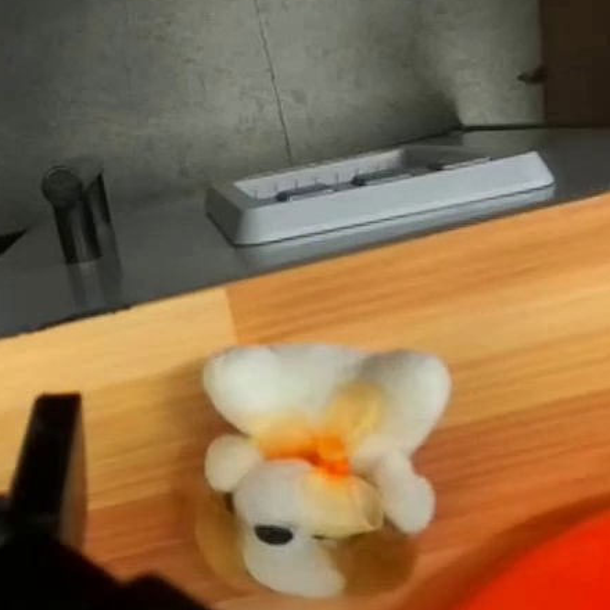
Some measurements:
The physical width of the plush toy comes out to 4.6 cm.
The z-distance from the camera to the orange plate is 24.6 cm.
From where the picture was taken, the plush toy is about 21.3 cm away.
